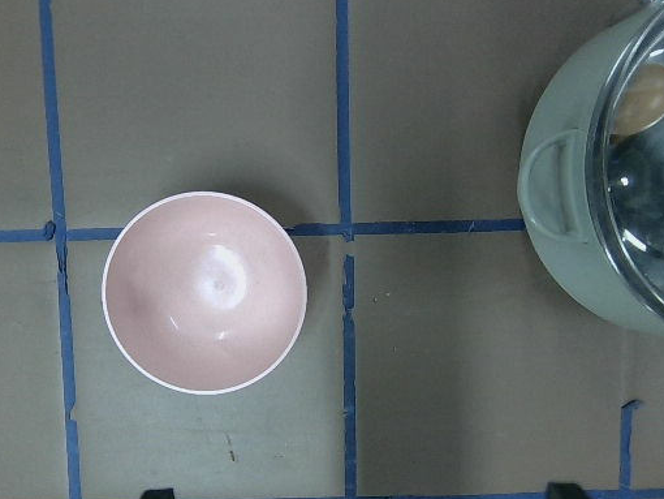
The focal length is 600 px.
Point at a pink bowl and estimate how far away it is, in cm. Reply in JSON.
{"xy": [203, 293], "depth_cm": 50.1}
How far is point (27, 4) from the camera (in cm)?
48.4
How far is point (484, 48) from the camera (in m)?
0.490
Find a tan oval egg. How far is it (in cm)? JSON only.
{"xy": [649, 98], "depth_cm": 42.6}
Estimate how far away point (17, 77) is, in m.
0.490
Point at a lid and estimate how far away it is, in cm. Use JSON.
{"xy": [654, 160], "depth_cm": 46.1}
